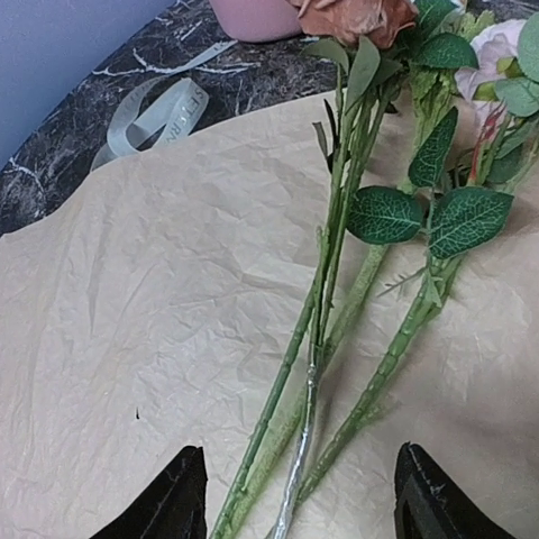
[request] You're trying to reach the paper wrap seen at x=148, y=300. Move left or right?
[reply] left
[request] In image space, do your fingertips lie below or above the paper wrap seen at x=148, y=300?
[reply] below
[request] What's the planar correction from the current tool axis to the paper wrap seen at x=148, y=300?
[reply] 9.1 cm left; 2.2 cm down
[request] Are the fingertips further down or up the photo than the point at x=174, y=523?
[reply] up
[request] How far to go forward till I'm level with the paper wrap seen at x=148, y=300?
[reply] 12.6 cm
